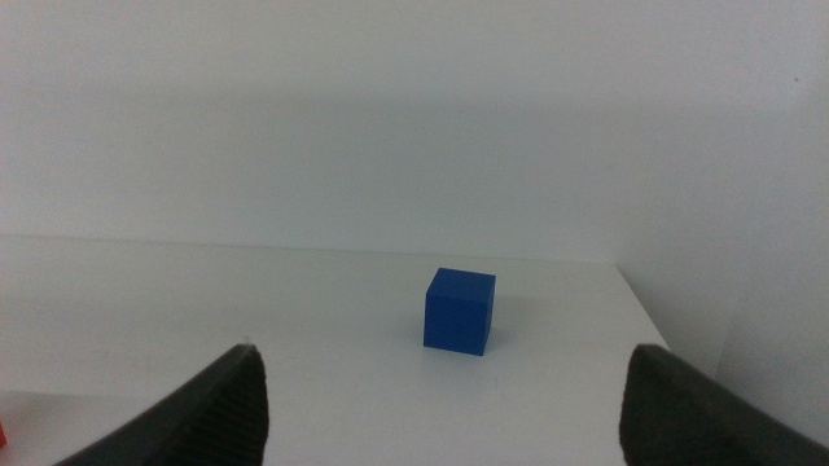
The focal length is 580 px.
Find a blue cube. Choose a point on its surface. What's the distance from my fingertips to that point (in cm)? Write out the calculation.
Where the fingertips would meet: pixel (442, 393), depth ≈ 11.9 cm
Blue cube: pixel (461, 290), depth ≈ 46.8 cm
Forward = object depth − fingertip depth = 46.8 − 11.9 = 34.9 cm
Right of the fingertips ≈ 3.7 cm
Down from the fingertips ≈ 1.2 cm
Straight-line distance = √(forward² + right² + down²) = √(34.9² + 3.7² + 1.2²) = 35.1 cm
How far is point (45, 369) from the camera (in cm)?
44.2
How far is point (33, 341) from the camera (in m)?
0.48
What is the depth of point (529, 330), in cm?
51.8
